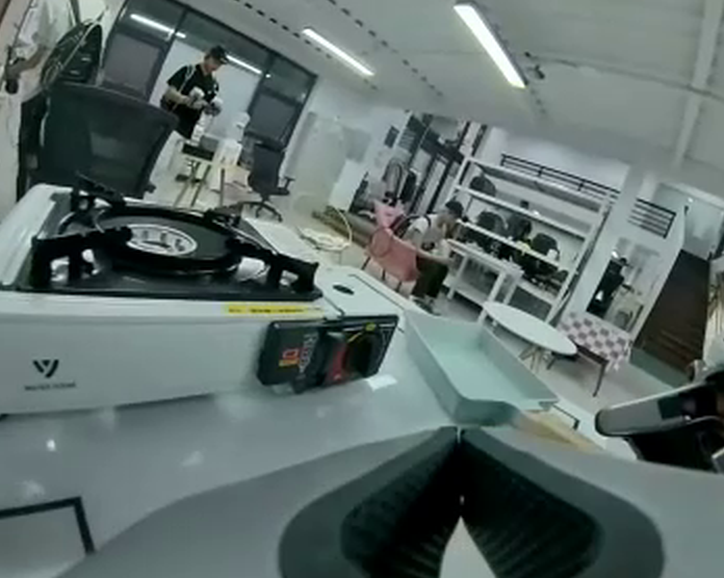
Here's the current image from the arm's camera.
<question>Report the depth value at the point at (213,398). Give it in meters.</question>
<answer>0.24</answer>
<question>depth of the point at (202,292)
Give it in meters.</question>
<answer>0.22</answer>
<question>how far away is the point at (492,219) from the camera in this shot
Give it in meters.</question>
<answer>3.81</answer>
